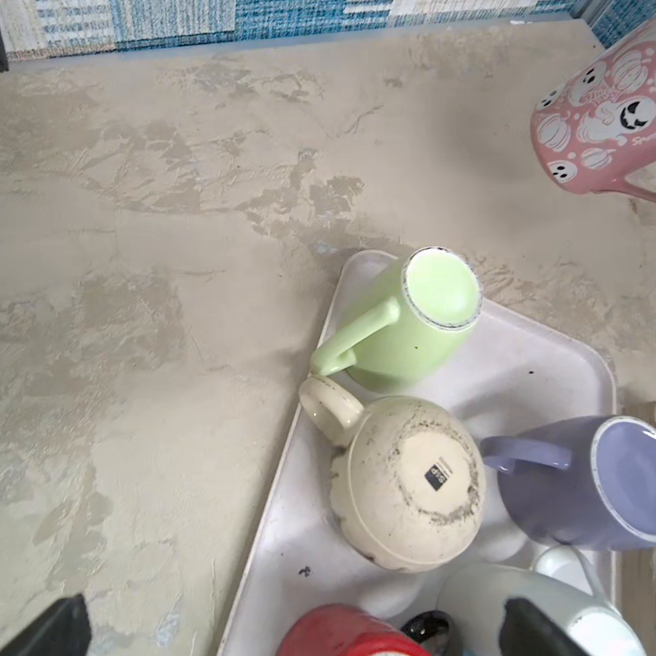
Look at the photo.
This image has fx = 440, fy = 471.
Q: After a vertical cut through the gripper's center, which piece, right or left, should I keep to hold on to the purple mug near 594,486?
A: Right
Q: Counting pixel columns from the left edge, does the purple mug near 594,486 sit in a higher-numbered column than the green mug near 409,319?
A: Yes
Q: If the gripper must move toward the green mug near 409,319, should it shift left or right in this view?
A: Right
